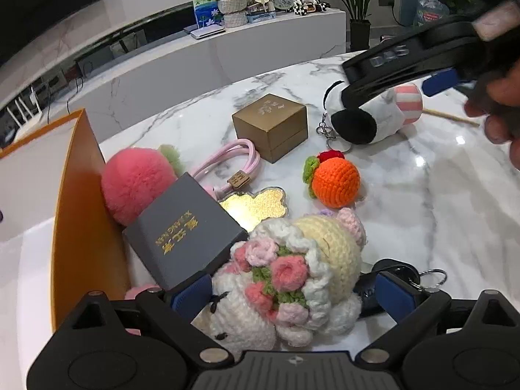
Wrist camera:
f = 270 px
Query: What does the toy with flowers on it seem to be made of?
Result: It seems to be made of crocheted yarn.
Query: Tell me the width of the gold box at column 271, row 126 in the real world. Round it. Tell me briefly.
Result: Width-wise, the gold box at column 271, row 126 comes in at 7 cm.
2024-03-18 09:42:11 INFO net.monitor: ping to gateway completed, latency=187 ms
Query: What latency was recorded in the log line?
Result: The recorded latency was 187 ms.
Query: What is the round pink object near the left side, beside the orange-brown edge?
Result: A fluffy pink ball
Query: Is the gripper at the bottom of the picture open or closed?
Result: The gripper is open, with its two jaws spread apart.
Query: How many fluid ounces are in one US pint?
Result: 16 US fluid ounces
